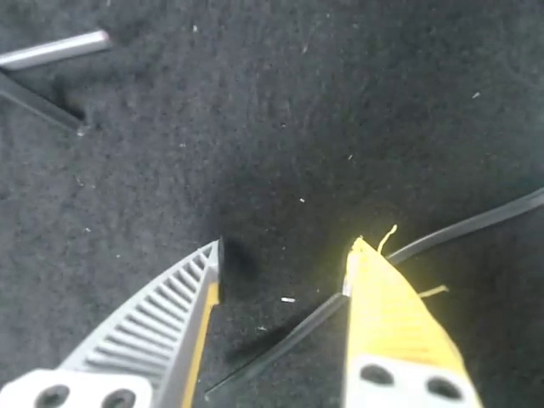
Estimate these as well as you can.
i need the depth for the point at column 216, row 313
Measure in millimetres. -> 127mm.
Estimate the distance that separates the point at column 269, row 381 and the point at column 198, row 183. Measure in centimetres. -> 7.1cm.
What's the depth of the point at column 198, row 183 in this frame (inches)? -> 4.7in.
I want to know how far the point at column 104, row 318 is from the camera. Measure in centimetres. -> 12.6cm.
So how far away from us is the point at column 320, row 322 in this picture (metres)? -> 0.129m.
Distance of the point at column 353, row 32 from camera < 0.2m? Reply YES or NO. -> YES.
